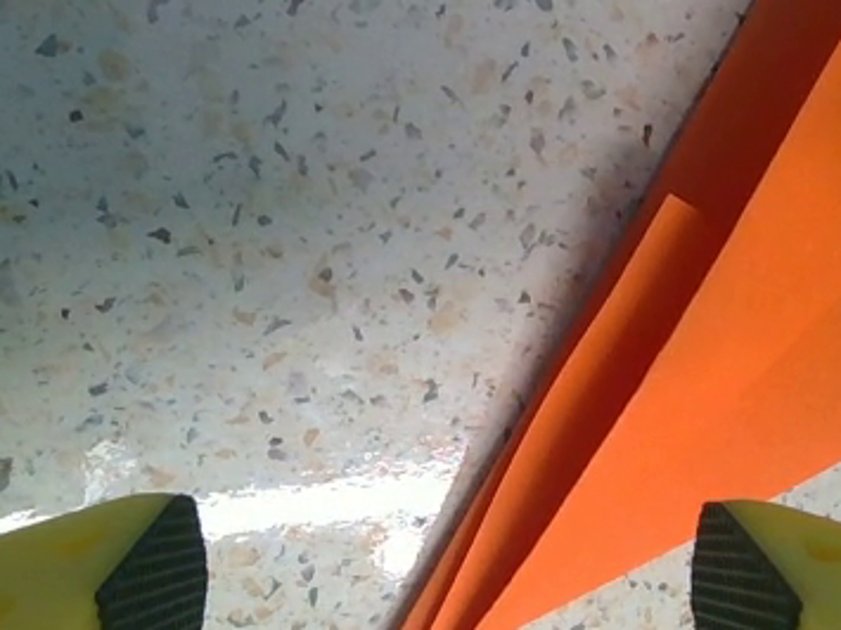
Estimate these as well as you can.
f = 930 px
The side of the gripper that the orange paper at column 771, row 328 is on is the right.
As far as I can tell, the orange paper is 0.16 meters from the camera.
